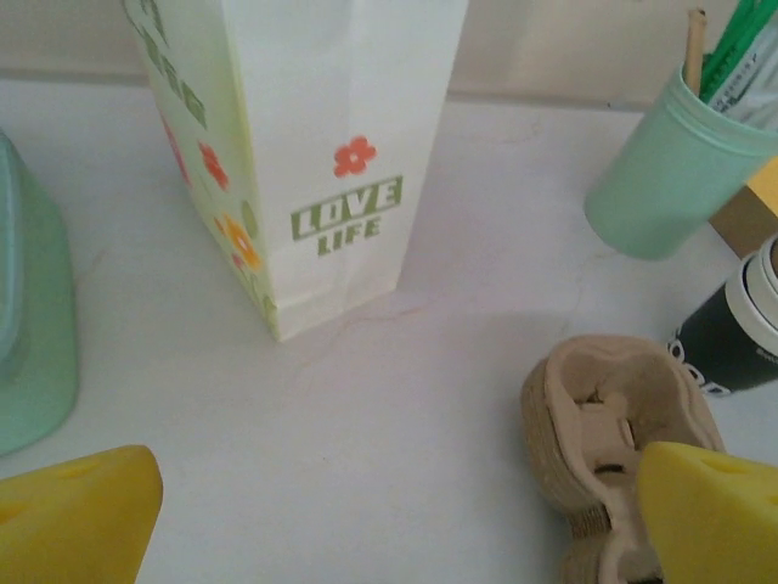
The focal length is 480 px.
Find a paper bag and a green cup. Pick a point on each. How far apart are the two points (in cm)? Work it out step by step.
Paper bag: pixel (298, 106), depth ≈ 20.7 cm
Green cup: pixel (689, 157), depth ≈ 37.9 cm
Difference across the image ≈ 28.1 cm
Depth difference = 37.9 − 20.7 = 17.2 cm
Straight-line distance = √(difference across the image² + depth difference²) = √(28.1² + 17.2²) = 32.9 cm
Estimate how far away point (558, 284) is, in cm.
44.1
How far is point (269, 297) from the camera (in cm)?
31.8
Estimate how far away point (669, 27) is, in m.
0.57
